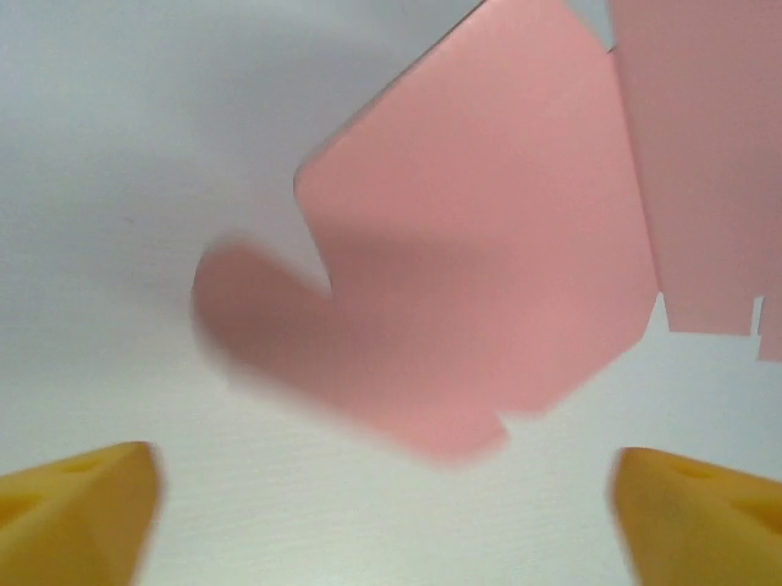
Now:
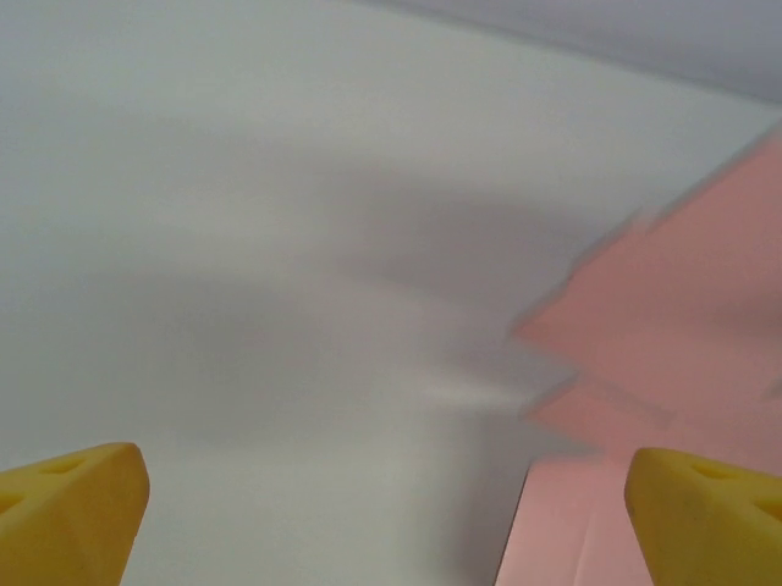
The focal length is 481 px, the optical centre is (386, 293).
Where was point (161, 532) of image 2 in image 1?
out of view
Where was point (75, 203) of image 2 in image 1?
out of view
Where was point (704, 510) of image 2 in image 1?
on the gripper
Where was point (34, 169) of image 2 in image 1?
out of view
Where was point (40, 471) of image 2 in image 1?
on the gripper
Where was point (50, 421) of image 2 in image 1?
out of view
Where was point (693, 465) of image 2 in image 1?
on the gripper
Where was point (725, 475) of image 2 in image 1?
on the gripper
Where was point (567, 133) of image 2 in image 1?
out of view
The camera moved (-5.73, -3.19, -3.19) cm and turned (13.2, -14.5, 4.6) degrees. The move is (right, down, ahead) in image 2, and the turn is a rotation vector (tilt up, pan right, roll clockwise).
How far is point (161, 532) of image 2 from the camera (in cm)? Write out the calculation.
In image 1: out of view, so can't triangulate
Depth: about 20.4 cm
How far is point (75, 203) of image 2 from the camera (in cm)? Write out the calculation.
In image 1: out of view, so can't triangulate
Depth: about 25.9 cm
